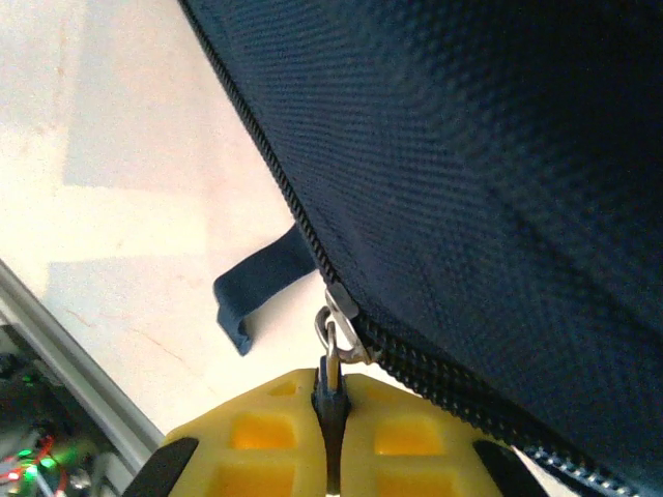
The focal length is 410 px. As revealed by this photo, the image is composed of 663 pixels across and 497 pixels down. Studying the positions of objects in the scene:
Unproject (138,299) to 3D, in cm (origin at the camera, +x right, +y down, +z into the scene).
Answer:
(-12.7, 3.4, 26.9)

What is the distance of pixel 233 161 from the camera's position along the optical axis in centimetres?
21.4

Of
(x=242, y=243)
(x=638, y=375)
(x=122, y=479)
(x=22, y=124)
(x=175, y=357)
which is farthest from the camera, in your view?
(x=22, y=124)

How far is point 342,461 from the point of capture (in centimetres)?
5.9

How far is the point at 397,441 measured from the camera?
0.232 ft

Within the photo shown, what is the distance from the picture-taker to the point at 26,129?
358 mm

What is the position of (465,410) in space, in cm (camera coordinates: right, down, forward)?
(2.4, 2.8, 7.0)

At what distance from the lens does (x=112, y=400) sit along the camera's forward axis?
297mm

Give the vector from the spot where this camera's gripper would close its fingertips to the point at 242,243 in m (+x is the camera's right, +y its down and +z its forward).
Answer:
(-0.047, -0.036, 0.119)

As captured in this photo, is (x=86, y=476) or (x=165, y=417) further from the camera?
(x=86, y=476)

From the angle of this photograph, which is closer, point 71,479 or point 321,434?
point 321,434

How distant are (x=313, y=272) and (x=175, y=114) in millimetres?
133

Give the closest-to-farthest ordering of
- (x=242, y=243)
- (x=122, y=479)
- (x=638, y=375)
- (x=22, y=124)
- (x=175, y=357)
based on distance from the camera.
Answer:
(x=638, y=375) → (x=242, y=243) → (x=175, y=357) → (x=122, y=479) → (x=22, y=124)

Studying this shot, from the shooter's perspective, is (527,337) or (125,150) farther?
(125,150)

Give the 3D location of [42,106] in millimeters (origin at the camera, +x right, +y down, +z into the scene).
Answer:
(-241, -120, 339)

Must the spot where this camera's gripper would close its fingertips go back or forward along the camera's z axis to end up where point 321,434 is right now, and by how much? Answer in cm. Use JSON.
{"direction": "back", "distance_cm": 2.8}

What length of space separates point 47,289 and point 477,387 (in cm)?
38.4

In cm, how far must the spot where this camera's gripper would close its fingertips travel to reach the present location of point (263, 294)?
10.4

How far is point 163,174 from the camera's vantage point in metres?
0.25

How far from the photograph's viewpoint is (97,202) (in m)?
0.29

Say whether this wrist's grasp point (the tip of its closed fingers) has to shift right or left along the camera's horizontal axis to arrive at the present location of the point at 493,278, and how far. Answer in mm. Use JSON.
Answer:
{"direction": "right", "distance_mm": 25}

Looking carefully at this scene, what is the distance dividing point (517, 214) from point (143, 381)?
0.903 feet

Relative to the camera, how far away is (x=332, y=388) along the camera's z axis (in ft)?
0.25

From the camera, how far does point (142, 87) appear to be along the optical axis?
25.8cm

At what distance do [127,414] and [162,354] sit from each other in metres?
0.07

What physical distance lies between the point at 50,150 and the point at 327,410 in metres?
0.37

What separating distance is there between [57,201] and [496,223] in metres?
0.36
